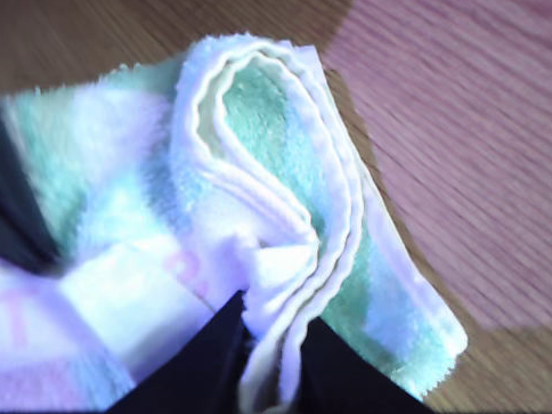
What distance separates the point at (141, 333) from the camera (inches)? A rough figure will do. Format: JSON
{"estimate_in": 5}
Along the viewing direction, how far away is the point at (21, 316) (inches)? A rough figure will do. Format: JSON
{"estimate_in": 5}
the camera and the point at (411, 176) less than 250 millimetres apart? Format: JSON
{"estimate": true}
